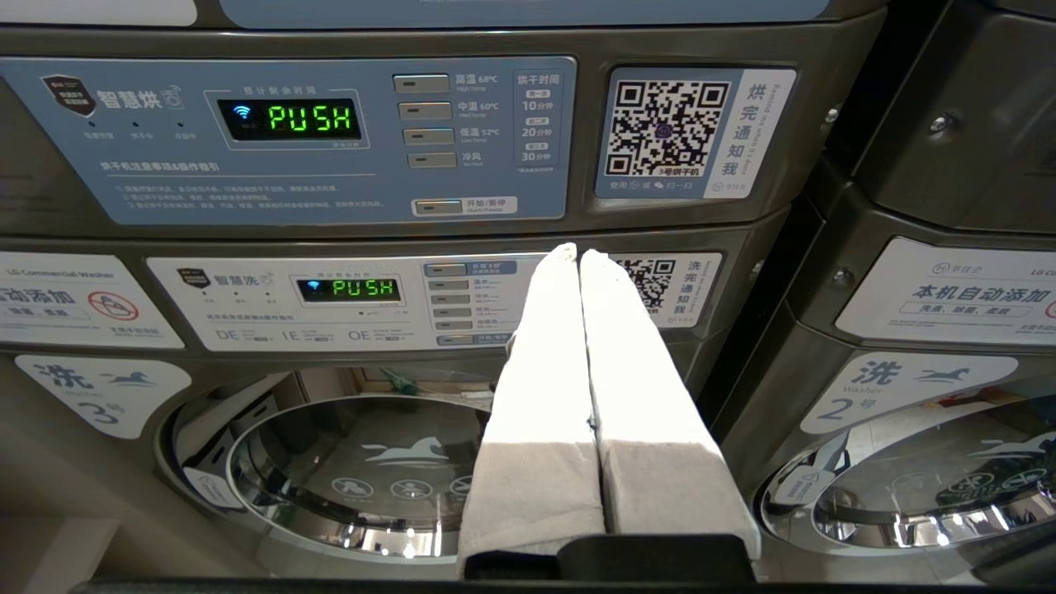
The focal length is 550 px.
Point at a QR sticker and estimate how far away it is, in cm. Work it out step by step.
Location: (665, 110)
Edges: (608, 126), (716, 130)
Size in pixels = √((716 - 608)² + (130 - 126)²) = 108 px
Physical size ≈ 6.2 cm
Distance from the camera = focal length × physical size / size in pixels = 550 × 6.2 / 108 = 31.6 cm
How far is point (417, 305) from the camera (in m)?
0.398
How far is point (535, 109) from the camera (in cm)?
28.6
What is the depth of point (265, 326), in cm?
41.2
